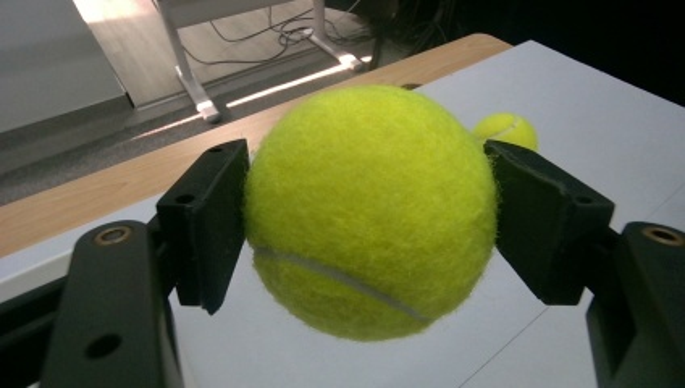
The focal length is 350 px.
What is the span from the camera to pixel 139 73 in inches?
70.86

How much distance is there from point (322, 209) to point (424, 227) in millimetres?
24

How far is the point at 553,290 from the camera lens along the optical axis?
8.2 centimetres

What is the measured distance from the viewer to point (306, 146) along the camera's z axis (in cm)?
8.5

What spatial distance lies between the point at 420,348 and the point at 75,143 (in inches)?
65.79

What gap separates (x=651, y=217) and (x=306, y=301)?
407 millimetres

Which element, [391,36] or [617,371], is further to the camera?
[391,36]

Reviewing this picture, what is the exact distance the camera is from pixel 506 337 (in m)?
0.260

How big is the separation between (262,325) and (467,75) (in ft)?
1.477

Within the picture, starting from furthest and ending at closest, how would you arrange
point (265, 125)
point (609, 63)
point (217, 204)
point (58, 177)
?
point (58, 177)
point (609, 63)
point (265, 125)
point (217, 204)

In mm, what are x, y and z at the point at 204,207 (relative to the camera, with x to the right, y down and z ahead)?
(-30, 3, 76)

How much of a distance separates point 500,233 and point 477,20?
1.621m

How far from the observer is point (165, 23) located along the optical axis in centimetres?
150.8

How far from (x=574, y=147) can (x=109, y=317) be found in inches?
19.01

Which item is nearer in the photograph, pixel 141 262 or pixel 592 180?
pixel 141 262

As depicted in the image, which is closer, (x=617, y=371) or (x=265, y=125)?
(x=617, y=371)

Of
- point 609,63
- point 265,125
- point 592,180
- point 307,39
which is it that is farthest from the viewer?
point 307,39

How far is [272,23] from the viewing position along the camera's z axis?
7.233ft

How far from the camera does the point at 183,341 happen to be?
258 mm

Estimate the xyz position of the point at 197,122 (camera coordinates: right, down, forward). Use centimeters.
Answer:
(-62.7, -31.3, 153.2)

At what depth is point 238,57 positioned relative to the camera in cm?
191.0

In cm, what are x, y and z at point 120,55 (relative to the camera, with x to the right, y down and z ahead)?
(-122.6, -76.6, 193.0)

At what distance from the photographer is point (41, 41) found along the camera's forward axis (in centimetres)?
128.8
